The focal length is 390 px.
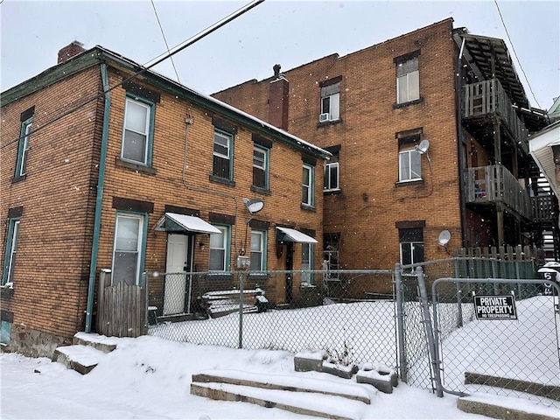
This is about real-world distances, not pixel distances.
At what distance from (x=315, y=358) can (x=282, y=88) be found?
14.8 m

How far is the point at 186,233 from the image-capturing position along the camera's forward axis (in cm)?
1072

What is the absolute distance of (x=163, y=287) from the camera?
9992 millimetres

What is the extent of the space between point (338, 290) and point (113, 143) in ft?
39.0

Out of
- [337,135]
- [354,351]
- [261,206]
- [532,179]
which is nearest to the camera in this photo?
[354,351]

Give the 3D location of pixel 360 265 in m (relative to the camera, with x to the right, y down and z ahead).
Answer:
(3.47, 2.41, 16.83)

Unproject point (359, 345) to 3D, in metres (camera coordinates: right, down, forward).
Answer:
(1.40, 2.40, 6.89)

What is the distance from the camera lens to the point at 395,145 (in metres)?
16.5

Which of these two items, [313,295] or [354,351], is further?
[313,295]

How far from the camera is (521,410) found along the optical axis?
3889 mm

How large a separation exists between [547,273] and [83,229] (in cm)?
1094

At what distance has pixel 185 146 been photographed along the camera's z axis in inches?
430

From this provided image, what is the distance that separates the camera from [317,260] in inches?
628

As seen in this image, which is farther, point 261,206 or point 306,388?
point 261,206

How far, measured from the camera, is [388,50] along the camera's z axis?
17.3m

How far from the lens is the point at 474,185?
14.9 metres

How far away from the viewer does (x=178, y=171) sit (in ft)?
34.9

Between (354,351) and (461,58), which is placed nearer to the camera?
(354,351)

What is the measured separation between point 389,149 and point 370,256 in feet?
15.4

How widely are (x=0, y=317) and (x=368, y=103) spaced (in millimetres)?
15572

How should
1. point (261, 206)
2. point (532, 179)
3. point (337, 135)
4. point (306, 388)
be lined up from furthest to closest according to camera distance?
point (532, 179)
point (337, 135)
point (261, 206)
point (306, 388)

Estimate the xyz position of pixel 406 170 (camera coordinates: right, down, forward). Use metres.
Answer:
(5.32, -1.67, 16.34)

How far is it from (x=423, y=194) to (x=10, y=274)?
14.2m
